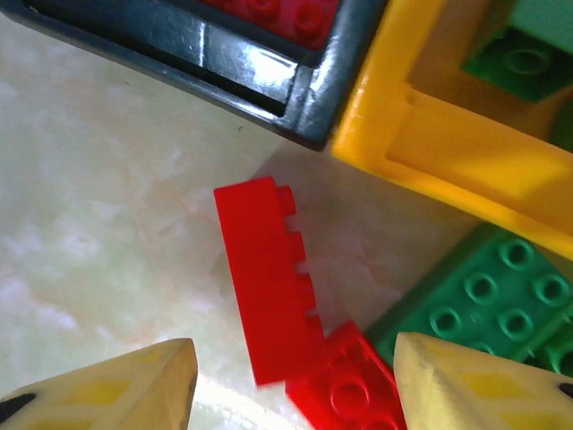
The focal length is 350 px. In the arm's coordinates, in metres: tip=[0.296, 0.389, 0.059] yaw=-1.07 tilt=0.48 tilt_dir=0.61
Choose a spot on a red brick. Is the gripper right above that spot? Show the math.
Red brick: at (265, 291)
Spot straight below the gripper: (298, 336)
Offset right in the image ≈ -0.009 m
Offset up in the image ≈ 0.014 m
Image right, in the arm's axes = (cos(yaw), sin(yaw)) = (cos(-1.07), sin(-1.07)) = (0.480, -0.877)
Image up, in the arm's axes = (-sin(yaw), cos(yaw)) = (0.877, 0.480)
Move = offset right × image right + offset up × image up = -0.009 × (0.480, -0.877) + 0.014 × (0.877, 0.480) = (0.008, 0.015) m
Goal = tip + move = (0.296, 0.389) + (0.008, 0.015) = (0.304, 0.404) m
Distance to move = √(0.008² + 0.015²) = 0.017 m
Lined up (within 0.02 m)? 0.017 < 0.02, so yes
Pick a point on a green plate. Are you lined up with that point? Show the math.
Green plate: at (488, 305)
Spot straight below the gripper: (298, 336)
Offset right in the image ≈ 0.064 m
Offset up in the image ≈ 0.006 m
Image right, in the arm's axes = (cos(yaw), sin(yaw)) = (cos(-1.07), sin(-1.07)) = (0.480, -0.877)
Image up, in the arm's axes = (-sin(yaw), cos(yaw)) = (0.877, 0.480)
Move = offset right × image right + offset up × image up = 0.064 × (0.480, -0.877) + 0.006 × (0.877, 0.480) = (0.036, -0.053) m
Goal = tip + move = (0.296, 0.389) + (0.036, -0.053) = (0.332, 0.336) m
Distance to move = √(0.036² + (-0.053)²) = 0.064 m
Lined up (within 0.02 m)? 0.064 ≥ 0.02, so no
